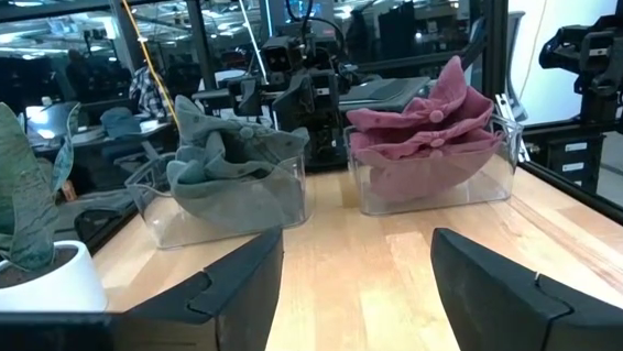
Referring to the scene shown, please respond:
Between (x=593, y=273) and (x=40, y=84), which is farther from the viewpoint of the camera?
(x=40, y=84)

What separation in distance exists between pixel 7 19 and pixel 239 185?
3290 millimetres

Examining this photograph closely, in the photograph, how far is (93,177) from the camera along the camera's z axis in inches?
126.01

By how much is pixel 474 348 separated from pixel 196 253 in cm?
47.1

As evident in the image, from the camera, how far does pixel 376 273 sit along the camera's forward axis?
15.49 inches

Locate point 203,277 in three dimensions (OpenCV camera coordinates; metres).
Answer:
(-0.022, 0.021, 0.073)

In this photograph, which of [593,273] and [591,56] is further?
[591,56]

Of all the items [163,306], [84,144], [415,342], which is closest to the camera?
[163,306]

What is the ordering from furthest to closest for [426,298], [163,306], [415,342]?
[426,298]
[415,342]
[163,306]

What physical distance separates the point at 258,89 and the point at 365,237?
0.295 m

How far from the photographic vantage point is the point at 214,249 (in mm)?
504

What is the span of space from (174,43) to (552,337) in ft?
9.679

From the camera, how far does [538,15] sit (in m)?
2.280

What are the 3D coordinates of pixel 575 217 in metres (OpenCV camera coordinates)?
(0.340, 0.054, 0.439)

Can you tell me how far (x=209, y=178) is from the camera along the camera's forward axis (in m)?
0.463

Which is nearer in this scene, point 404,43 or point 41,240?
point 41,240

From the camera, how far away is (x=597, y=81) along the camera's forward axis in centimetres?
70.4

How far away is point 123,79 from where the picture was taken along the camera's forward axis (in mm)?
2867

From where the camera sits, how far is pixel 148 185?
517 mm

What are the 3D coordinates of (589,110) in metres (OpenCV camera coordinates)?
(0.611, -0.143, 0.751)

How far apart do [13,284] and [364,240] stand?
0.385m

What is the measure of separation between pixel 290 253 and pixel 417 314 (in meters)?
0.280

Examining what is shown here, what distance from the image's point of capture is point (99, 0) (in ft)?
9.114
